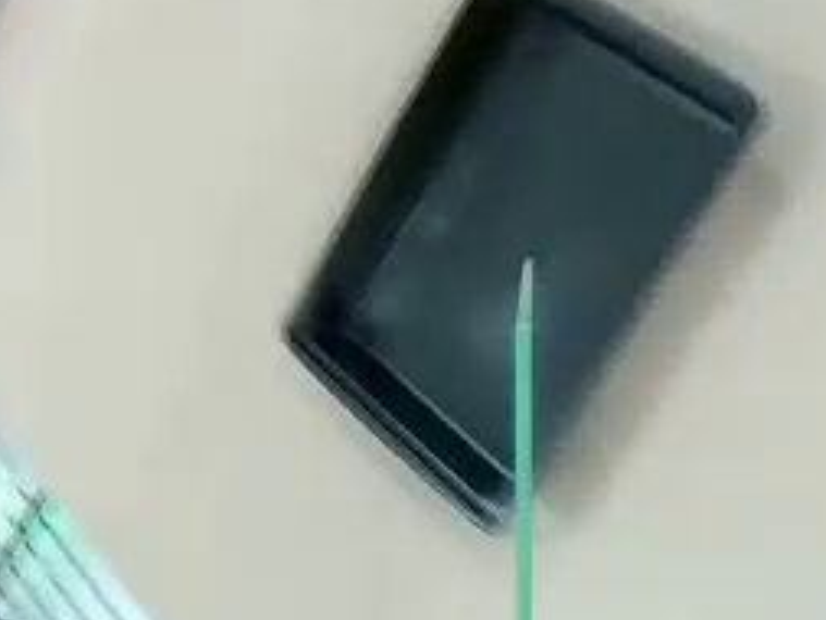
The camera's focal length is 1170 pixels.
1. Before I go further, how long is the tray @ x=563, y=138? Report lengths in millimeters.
Around 191 millimeters
